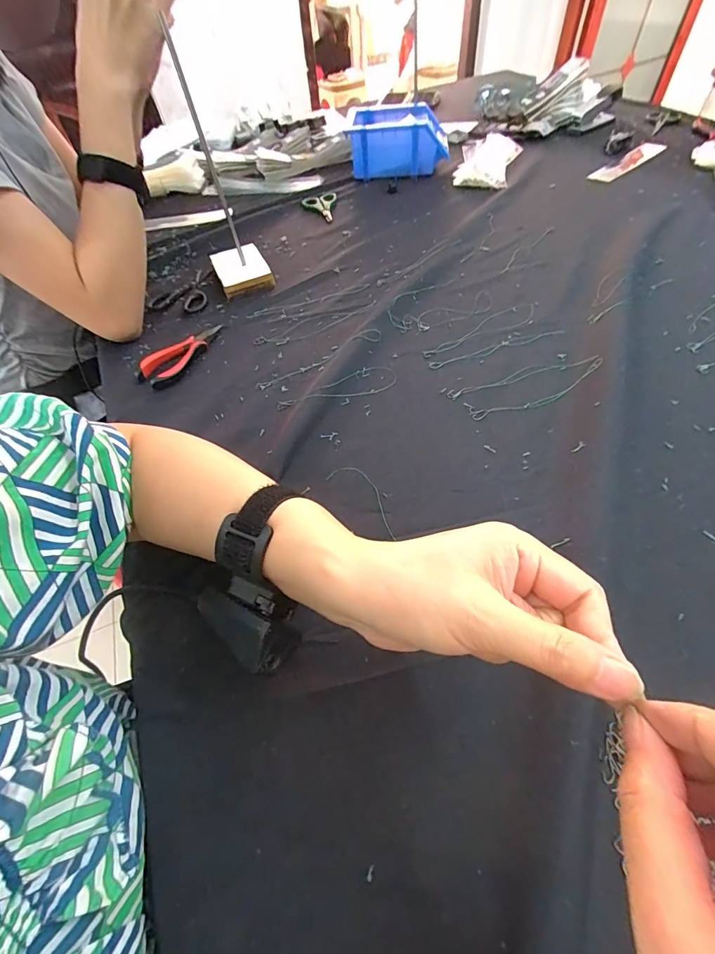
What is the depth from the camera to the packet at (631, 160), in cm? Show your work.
Edges: (593, 181), (659, 143)
Real size across the line of sight: about 13.5 cm
Size in pixels = sqrt((659 - 593)^2 + (181 - 143)^2) = 76 px
Focal length: about 390 px
Distance = focal length * real size / size in pixels = 390 * 13.5 / 76 = 69.3 cm
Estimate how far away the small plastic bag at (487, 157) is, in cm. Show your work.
Edges: (462, 151), (522, 151)
Real size across the line of sight: about 10.9 cm
Size in pixels = 522 - 462 = 60 px
Distance = focal length * real size / size in pixels = 390 * 10.9 / 60 = 70.8 cm
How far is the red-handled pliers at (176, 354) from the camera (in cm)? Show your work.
Edges: (138, 365), (221, 328)
Real size across the line of sight: about 10.7 cm
Size in pixels = sqrt((221 - 138)^2 + (365 - 328)^2) = 91 px
Distance = focal length * real size / size in pixels = 390 * 10.7 / 91 = 45.9 cm
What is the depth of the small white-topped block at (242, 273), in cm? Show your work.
Edges: (218, 279), (268, 264)
Real size across the line of sight: about 7.4 cm
Size in pixels = sqrt((268 - 218)^2 + (279 - 264)^2) = 52 px
Distance = focal length * real size / size in pixels = 390 * 7.4 / 52 = 55.5 cm
